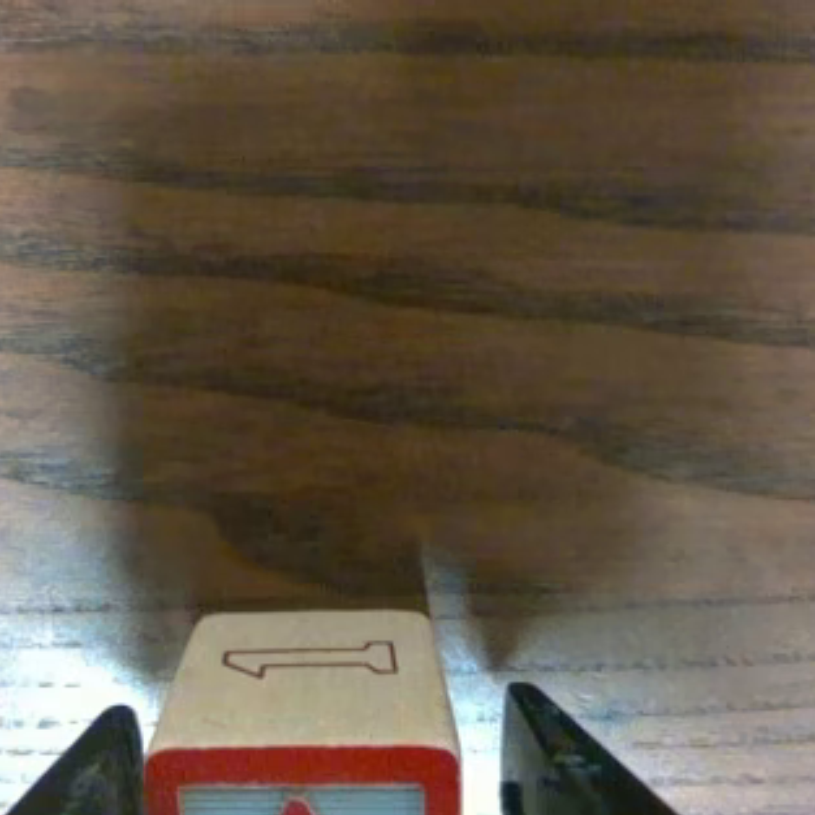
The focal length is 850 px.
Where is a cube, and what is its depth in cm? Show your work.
Location: (300, 792)
Edges: (147, 774), (459, 774)
Apparent size = 459 - 147 = 312 px
Physical size ≈ 2.8 cm
Distance = focal length · physical size / apparent size = 850 · 2.8 / 312 = 7.6 cm
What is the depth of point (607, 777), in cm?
7.2
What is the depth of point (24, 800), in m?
0.074
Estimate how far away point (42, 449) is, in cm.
10.2
